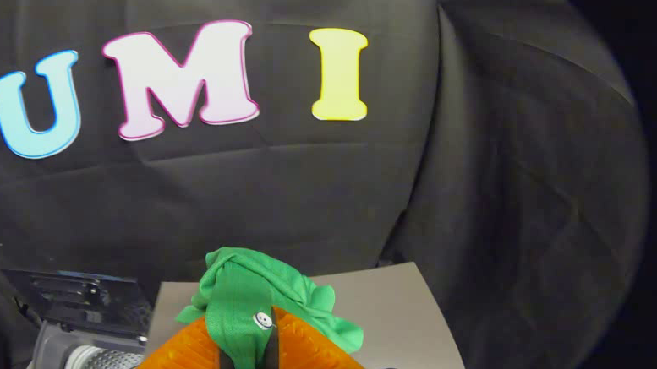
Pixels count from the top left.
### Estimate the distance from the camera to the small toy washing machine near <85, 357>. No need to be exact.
34 cm

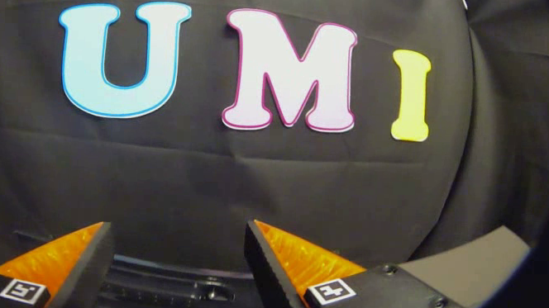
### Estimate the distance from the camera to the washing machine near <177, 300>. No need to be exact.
25 cm

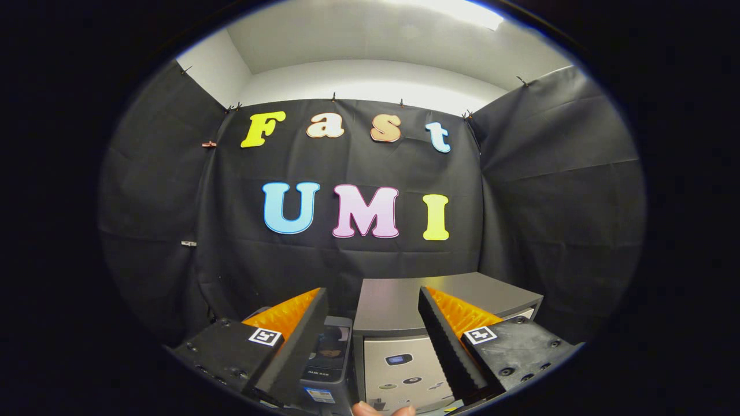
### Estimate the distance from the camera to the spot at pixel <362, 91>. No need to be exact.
117 cm

